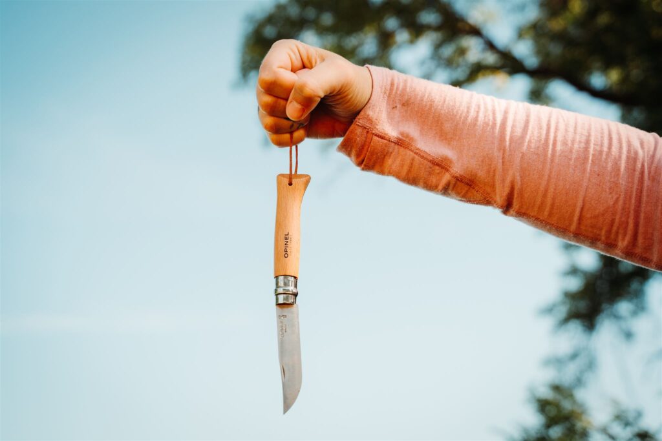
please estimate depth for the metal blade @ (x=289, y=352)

0.704 metres

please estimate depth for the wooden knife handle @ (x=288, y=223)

0.741 metres

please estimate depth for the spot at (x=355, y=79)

0.708 metres

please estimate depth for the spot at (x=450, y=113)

0.735 metres

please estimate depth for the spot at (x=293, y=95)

0.682 metres

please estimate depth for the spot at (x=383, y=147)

0.731 metres

